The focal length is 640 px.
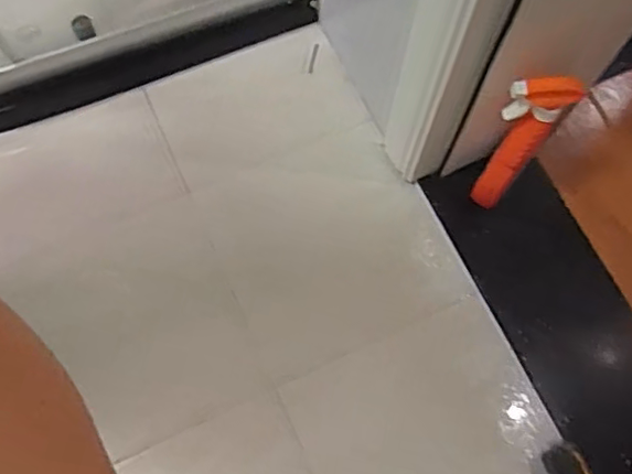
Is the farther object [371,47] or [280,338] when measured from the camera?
[371,47]

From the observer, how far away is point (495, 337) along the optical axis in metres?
0.84

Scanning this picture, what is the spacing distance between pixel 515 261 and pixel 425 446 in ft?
1.19

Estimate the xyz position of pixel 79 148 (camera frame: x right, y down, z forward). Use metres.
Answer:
(-0.343, -0.129, 0.945)

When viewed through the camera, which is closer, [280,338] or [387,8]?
[280,338]

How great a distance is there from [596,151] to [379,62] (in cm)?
36.5

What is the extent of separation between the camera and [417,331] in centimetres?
86.2

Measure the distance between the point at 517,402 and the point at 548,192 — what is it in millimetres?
327

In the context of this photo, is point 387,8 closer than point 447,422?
No

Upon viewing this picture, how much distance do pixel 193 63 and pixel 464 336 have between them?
57.6cm

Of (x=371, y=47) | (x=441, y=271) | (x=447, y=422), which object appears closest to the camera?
(x=447, y=422)

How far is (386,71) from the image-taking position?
97.2cm

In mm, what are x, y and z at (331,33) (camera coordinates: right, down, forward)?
(25, -323, 1016)

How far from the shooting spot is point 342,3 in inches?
39.38

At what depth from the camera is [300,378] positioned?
0.83 metres

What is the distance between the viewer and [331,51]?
39.71 inches

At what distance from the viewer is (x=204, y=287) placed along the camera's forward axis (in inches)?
35.50

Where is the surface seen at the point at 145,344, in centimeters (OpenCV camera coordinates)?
(-22.7, 14.3, 85.9)

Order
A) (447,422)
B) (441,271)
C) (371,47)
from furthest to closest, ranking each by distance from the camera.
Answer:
(371,47) > (441,271) > (447,422)

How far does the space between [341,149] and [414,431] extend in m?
0.42

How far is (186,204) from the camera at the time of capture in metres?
0.94

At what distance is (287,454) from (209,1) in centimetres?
63.6

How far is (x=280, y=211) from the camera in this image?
93.7 cm
